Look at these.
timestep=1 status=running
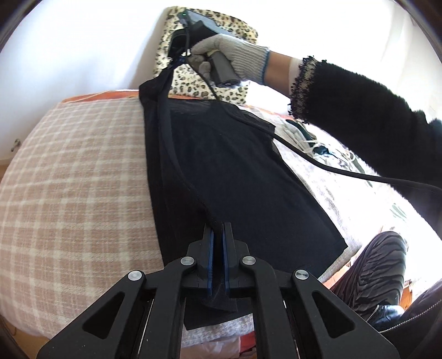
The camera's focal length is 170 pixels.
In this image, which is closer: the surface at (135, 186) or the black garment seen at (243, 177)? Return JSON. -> {"estimate": "surface at (135, 186)"}
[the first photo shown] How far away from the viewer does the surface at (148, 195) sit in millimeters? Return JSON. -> {"estimate_mm": 219}
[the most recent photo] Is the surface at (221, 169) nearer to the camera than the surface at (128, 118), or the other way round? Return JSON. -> {"estimate": "surface at (221, 169)"}
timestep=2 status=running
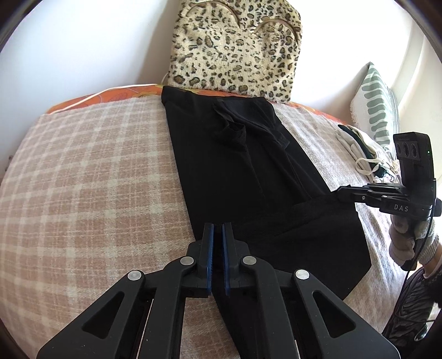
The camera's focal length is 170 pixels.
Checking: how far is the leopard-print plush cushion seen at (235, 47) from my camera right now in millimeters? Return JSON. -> {"estimate_mm": 329}
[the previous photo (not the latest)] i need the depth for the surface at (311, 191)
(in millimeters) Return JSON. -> {"estimate_mm": 337}
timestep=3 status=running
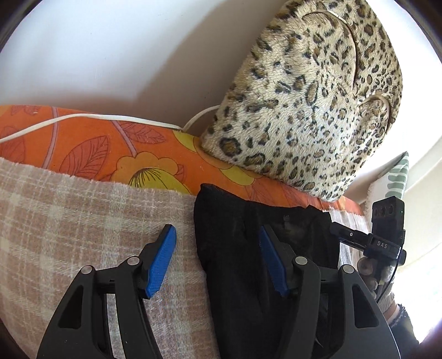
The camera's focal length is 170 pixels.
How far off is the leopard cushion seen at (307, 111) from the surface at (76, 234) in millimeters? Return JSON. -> {"estimate_mm": 261}
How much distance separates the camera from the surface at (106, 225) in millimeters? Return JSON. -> {"estimate_mm": 98}
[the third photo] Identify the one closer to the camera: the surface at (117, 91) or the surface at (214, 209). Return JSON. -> {"estimate": "surface at (214, 209)"}
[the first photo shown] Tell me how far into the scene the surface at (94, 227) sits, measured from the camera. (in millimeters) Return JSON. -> {"estimate_mm": 162}
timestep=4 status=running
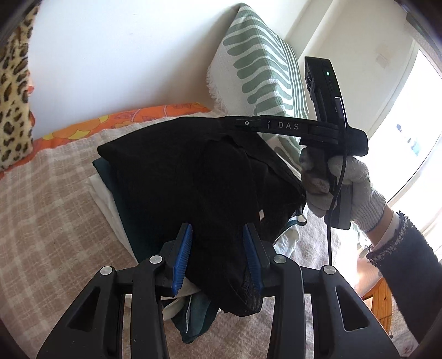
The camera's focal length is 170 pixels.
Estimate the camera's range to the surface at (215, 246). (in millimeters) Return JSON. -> {"estimate_mm": 122}
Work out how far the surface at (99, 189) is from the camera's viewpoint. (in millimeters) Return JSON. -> {"estimate_mm": 150}
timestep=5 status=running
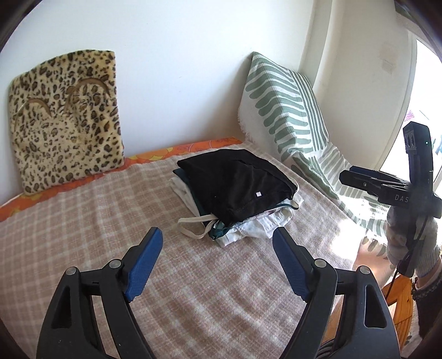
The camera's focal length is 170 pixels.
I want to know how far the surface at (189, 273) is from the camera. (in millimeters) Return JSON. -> {"estimate_mm": 252}
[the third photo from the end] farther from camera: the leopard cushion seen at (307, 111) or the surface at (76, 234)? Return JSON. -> {"estimate": "leopard cushion seen at (307, 111)"}
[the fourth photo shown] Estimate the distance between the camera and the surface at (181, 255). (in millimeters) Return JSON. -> {"estimate_mm": 83}
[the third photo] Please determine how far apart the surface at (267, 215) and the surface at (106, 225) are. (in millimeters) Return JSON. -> {"estimate_mm": 158}
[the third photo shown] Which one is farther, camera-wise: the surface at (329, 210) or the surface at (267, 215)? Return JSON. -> {"estimate": "surface at (329, 210)"}
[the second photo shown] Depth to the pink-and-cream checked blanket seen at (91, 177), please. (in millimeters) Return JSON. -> {"estimate_mm": 161}
